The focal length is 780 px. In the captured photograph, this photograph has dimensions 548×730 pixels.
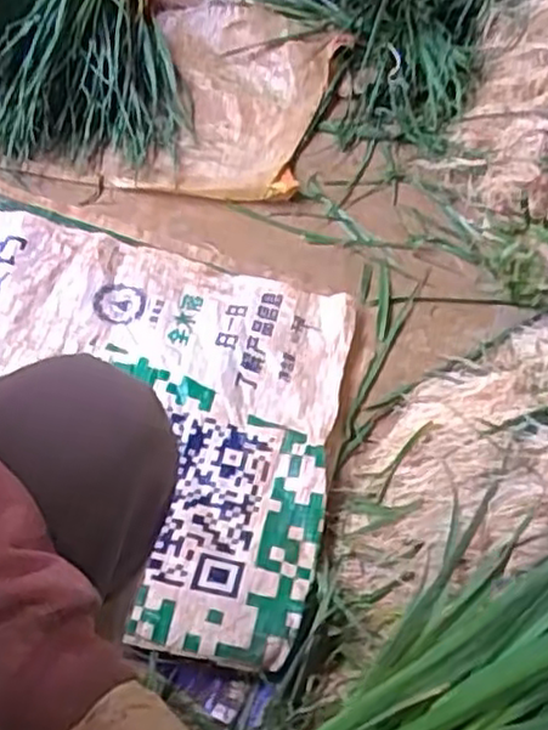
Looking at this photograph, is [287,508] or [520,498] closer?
[520,498]

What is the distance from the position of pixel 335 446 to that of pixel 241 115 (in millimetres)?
694

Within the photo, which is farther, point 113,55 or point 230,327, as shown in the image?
point 113,55

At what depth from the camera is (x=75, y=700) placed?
0.34 meters

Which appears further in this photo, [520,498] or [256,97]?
[256,97]

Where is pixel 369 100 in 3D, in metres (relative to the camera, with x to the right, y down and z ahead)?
(0.169, -0.470, 1.404)

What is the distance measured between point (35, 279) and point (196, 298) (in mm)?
222

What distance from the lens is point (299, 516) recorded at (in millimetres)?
874

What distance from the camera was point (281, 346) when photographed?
1023mm

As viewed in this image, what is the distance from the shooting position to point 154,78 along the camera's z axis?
4.442ft

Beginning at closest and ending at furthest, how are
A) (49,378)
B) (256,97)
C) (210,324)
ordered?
(49,378) < (210,324) < (256,97)

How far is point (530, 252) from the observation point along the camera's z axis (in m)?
1.25

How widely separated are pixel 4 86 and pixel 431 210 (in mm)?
721

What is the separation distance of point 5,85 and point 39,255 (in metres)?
0.35

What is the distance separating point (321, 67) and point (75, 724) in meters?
1.46

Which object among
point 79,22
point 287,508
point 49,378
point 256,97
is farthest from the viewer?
point 256,97

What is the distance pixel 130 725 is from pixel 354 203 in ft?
3.57

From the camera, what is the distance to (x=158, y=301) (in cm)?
106.4

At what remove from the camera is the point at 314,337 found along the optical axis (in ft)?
3.43

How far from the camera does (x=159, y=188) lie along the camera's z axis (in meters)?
1.21

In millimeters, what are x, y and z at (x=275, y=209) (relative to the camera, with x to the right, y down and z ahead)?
(1, -243, 1226)

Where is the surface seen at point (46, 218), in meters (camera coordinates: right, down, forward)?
(-0.340, -0.220, 1.148)

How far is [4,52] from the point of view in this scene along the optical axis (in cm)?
123.7
